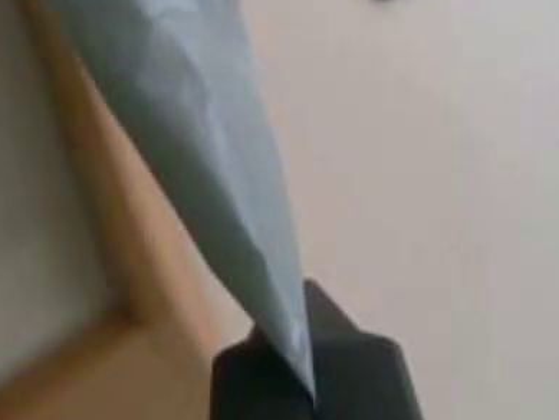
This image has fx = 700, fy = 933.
### distance camera the point at 164,281
Round it. Tell me briefly.
Somewhere near 10 inches.

### If you measured straight from the point at 331,53 to the point at 364,230 with a ruler, what would you get? Round it. Tell me briefly.
roughly 5 inches

### Measure how far the point at 476,151 and the point at 164,281 are from each other. Round it. Tell me briefly.
Close to 16 inches.

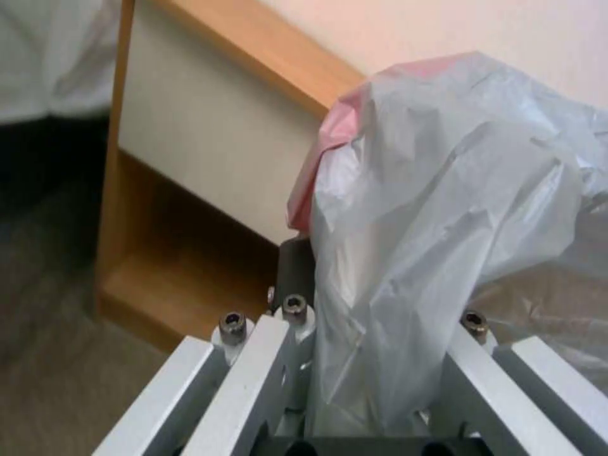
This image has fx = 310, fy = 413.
### distance camera the point at 342,147
Round it. Tell me briefly.
Somewhere near 4 inches.

### If you measured straight from the point at 452,49 to the point at 209,89 with a ruler, what would you get? Round it. Tell me briefly.
roughly 19 inches

### Measure how far the point at 102,377 and the point at 342,147 are from each other. Round it. Tell me briefly.
Close to 21 inches.

